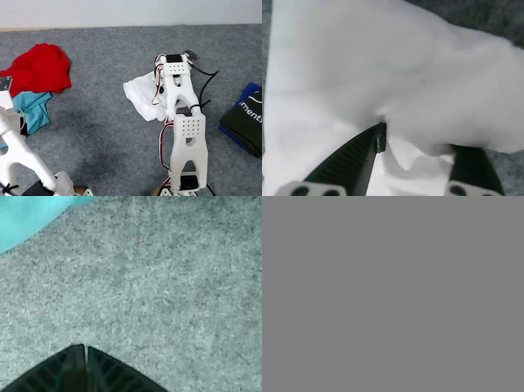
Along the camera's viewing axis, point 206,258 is 214 mm out.
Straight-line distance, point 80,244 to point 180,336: 72 mm.
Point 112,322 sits 225 mm from the camera.
